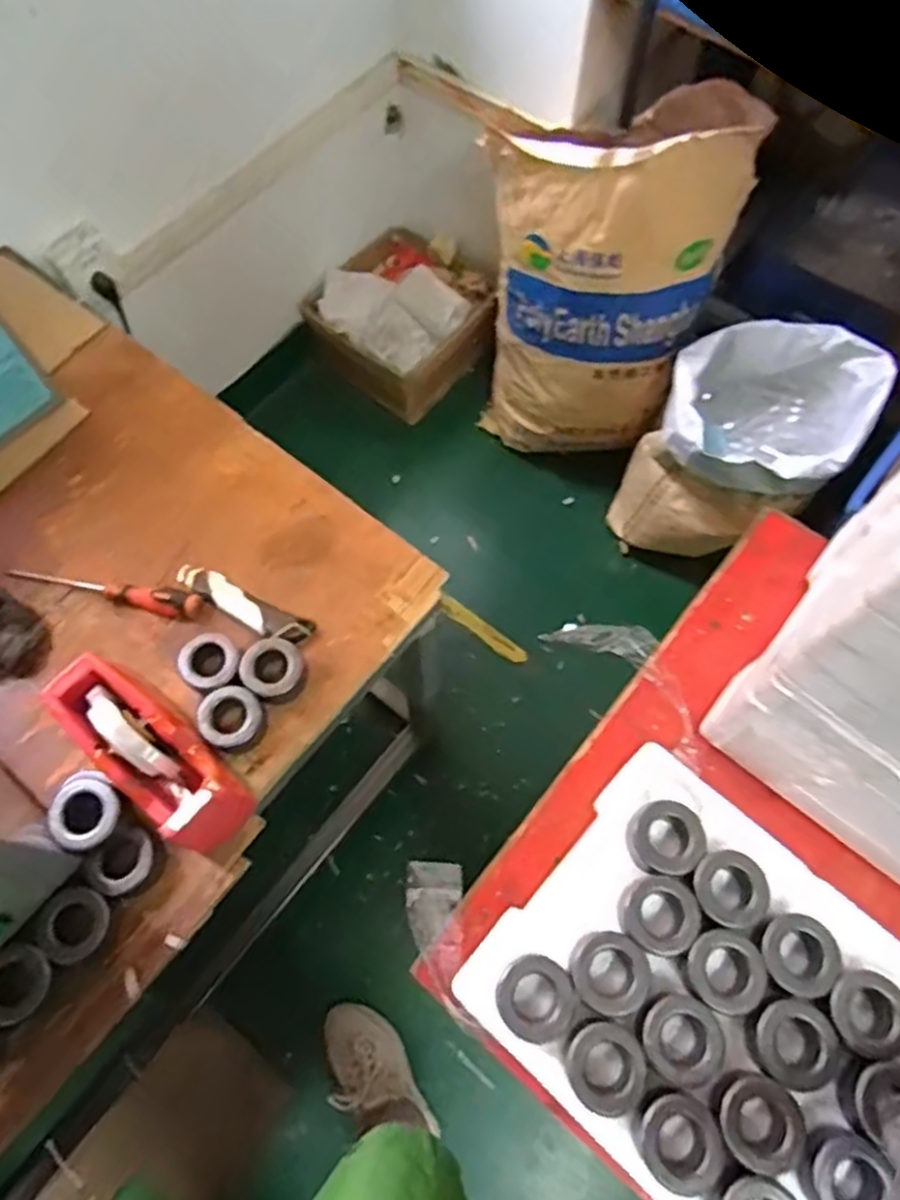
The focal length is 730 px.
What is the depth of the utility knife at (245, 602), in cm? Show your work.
Edge pixels: (177, 572), (307, 640)
Physical size across the line of sight: about 15.6 cm
Size in the image = sqrt((307 - 177)^2 + (640 - 572)^2) = 147 px
Distance from the camera = focal length * physical size / size in the image = 730 * 15.6 / 147 = 77.5 cm
